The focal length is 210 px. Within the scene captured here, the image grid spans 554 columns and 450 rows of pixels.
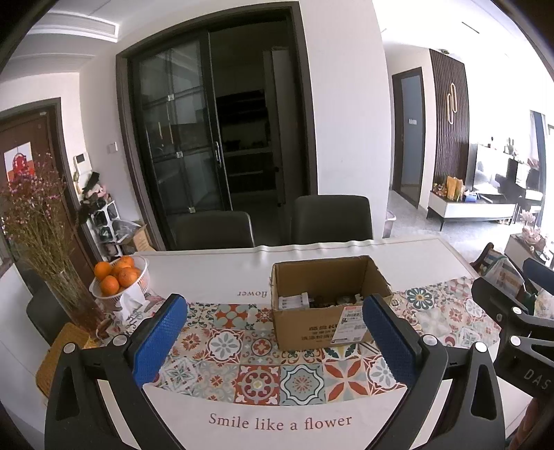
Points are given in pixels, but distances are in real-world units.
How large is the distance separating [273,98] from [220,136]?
0.526m

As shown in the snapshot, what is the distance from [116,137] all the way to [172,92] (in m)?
0.642

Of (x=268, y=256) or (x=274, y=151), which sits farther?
(x=274, y=151)

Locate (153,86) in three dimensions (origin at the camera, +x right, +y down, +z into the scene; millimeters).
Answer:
(-1016, -1250, 1234)

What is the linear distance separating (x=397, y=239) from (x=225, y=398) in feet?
2.680

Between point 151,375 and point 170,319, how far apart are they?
0.105 ft

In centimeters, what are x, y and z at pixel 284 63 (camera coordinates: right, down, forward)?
(7.3, -133.9, 126.0)

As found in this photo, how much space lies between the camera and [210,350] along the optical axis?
450 millimetres

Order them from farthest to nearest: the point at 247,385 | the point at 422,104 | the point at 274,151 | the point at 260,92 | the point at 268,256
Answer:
the point at 260,92 > the point at 422,104 > the point at 274,151 > the point at 268,256 > the point at 247,385

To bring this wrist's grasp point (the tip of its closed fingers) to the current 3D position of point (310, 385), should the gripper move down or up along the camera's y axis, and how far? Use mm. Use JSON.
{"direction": "down", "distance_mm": 275}

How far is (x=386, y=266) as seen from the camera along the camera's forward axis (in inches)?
25.60

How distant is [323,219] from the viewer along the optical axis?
3.136 ft

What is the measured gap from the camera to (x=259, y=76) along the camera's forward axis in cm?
250.9

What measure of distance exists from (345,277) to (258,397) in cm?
34.6

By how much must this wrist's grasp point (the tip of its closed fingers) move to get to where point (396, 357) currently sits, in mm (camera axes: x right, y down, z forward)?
(53, 18, -61)

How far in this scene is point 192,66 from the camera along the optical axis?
1174 mm

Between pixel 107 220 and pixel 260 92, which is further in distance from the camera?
pixel 260 92

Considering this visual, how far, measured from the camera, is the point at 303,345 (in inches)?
16.50

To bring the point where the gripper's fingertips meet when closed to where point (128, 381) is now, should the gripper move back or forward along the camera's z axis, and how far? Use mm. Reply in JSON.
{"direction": "back", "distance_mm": 85}

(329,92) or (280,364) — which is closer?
(280,364)

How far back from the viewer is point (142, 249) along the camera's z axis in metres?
1.760

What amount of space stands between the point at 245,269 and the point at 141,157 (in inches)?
62.23

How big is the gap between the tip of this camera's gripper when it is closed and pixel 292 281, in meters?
0.390

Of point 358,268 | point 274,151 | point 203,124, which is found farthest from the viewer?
point 274,151

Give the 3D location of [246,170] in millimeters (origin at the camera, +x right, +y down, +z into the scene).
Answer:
(-468, -1072, 3384)

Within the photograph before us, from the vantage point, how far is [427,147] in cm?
213.6

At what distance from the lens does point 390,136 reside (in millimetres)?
1314
